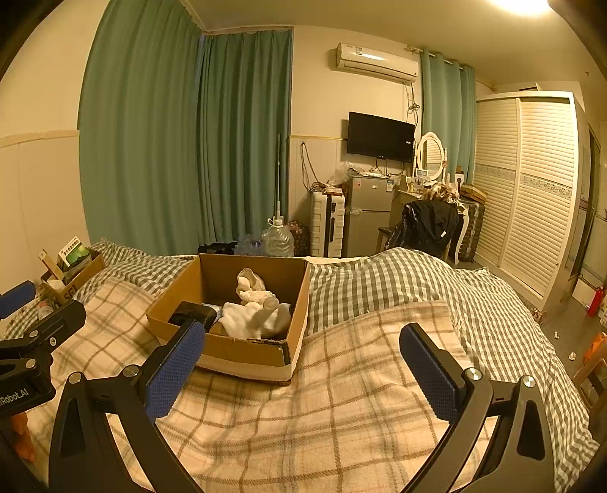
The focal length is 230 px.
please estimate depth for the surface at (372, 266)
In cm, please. ~48.3 cm
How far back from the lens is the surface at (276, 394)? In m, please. ~0.290 m
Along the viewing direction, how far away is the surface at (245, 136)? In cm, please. ~209.8 cm
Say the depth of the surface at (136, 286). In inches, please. ~14.9 in
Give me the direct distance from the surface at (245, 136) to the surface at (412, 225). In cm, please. ~178.4 cm
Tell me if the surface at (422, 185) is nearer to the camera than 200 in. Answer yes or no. Yes
